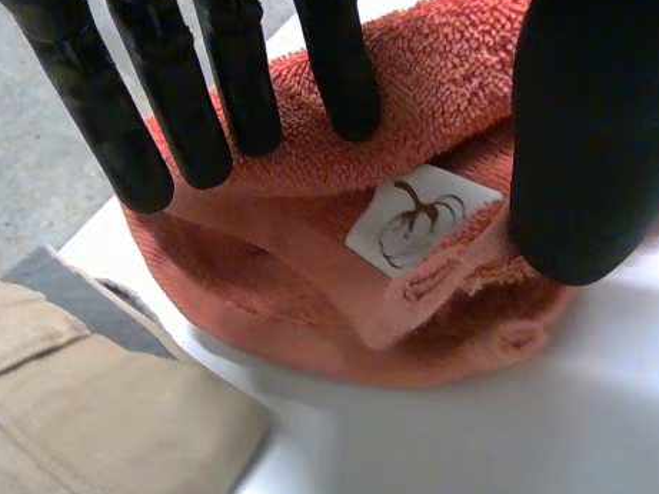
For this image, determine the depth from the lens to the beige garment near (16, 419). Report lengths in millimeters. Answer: 151 millimetres
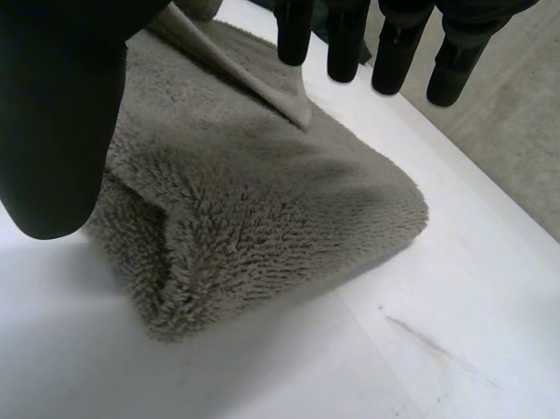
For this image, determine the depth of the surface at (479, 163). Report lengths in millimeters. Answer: 631 millimetres
